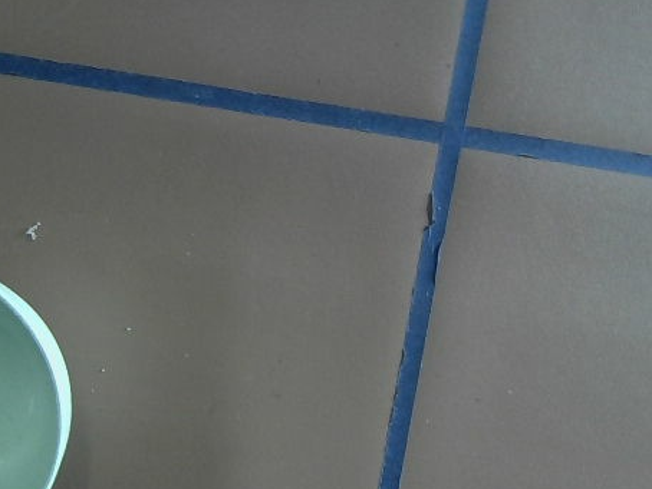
Please report the distance between the lens and the spot at <622, 9>.
(a) 682 mm
(b) 316 mm
(b) 316 mm
If you measured straight from the spot at <612, 387> to the spot at <343, 309> with a ruler, what would you get?
(a) 93 mm
(b) 64 mm
(c) 134 mm
(c) 134 mm
How far is the spot at <94, 415> from me, looking through this camera?
(a) 195 mm
(b) 314 mm
(b) 314 mm
Please give distance of the spot at <622, 9> from the spot at <94, 415>.
(a) 312 mm
(b) 1384 mm
(c) 657 mm
(d) 2912 mm
(a) 312 mm
Estimate the real-world distance between the spot at <180, 16> and the spot at <19, 430>.
(a) 110 mm
(b) 58 mm
(c) 31 mm
(d) 207 mm
(d) 207 mm
Give the depth of the spot at <247, 274> relative to the camera.
(a) 315 mm
(b) 572 mm
(a) 315 mm
